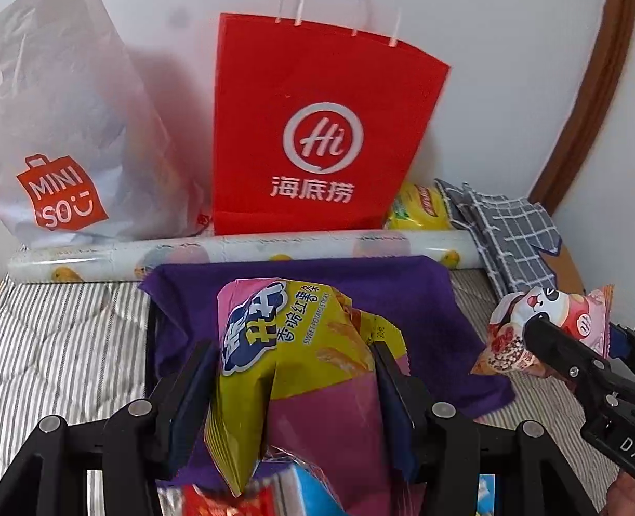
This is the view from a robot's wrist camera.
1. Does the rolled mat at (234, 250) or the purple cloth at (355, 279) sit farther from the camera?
The purple cloth
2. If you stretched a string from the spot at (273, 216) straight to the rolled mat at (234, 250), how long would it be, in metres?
About 0.076 meters
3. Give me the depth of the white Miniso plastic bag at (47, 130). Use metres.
About 0.185 meters
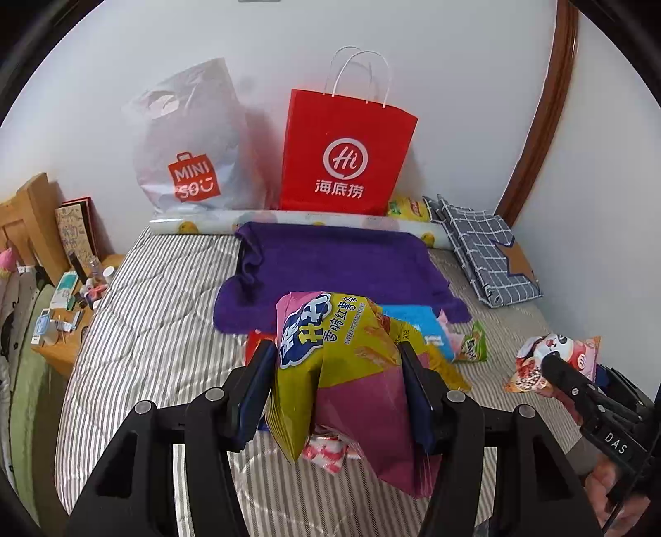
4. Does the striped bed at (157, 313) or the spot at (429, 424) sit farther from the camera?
The striped bed at (157, 313)
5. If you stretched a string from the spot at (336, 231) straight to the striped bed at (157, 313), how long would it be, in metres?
About 0.340 meters
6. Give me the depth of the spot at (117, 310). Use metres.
About 0.272 meters
